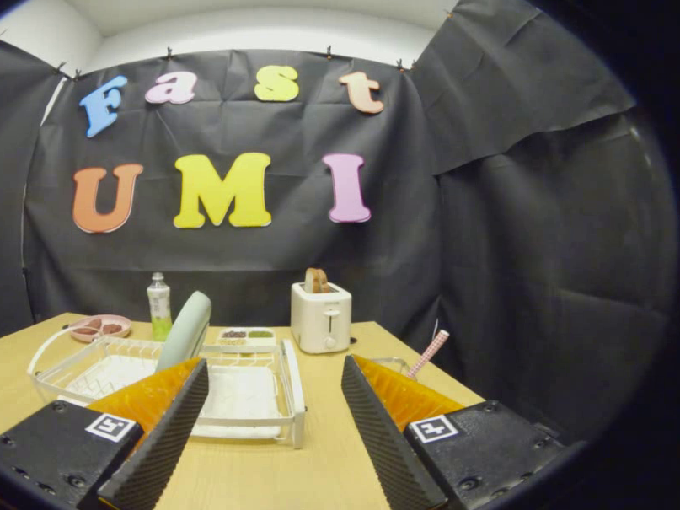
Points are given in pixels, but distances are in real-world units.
The straight-line distance between the spot at pixel (68, 295) and the spot at pixel (59, 308) is 4 inches.
The straight-line distance between the spot at pixel (441, 91) and the spot at pixel (393, 222) is 29 inches.
The straight-line distance between the spot at pixel (147, 315) and the spot at pixel (135, 369) is 19 inches.
Seen from the camera, the spot at pixel (135, 369) lies at a depth of 14 inches.
Of the spot at pixel (441, 91) and the spot at pixel (59, 308), the more distant from the viewpoint is the spot at pixel (441, 91).
The range from the camera to the spot at pixel (393, 222) is 43 inches.
Compared with the spot at pixel (68, 295), the spot at pixel (413, 99) is farther from the lens by 19 inches.
The camera depth at the spot at pixel (147, 315) is 30 inches.
